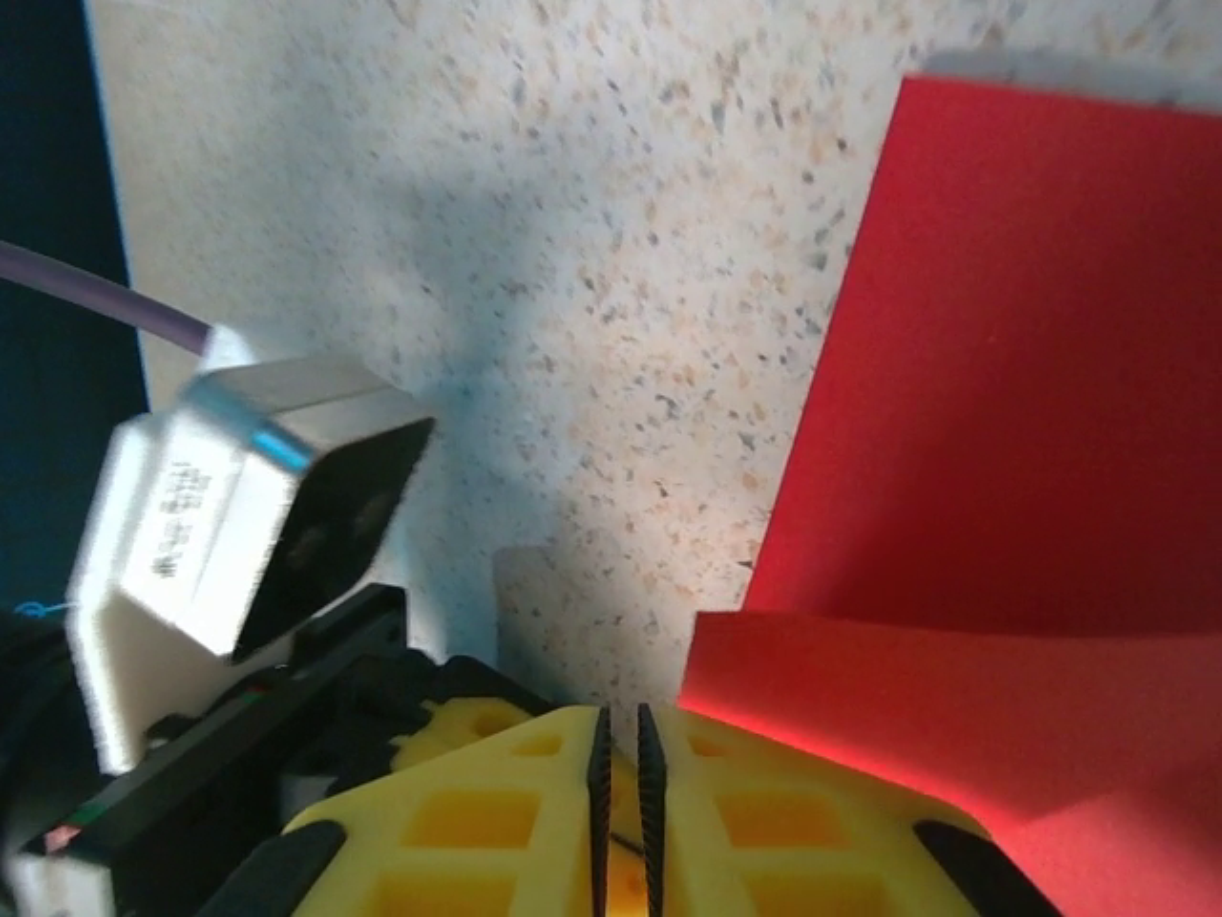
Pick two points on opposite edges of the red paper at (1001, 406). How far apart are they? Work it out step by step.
Actual span: about 6.2 cm
Edge pixels: (981, 631), (1031, 92)
Span in pixels = sqrt((1031 - 981)^2 + (631 - 92)^2) = 541 px
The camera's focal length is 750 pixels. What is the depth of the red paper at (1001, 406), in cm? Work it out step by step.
Distance = focal length * actual span / span in pixels = 750 * 6.2 / 541 = 8.6 cm
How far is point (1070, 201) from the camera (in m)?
0.078
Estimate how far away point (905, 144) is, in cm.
9.1
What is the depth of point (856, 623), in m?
0.106
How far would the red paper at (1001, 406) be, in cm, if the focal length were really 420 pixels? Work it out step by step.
Distance = focal length * actual span / span in pixels = 420 * 6.2 / 541 = 4.8 cm
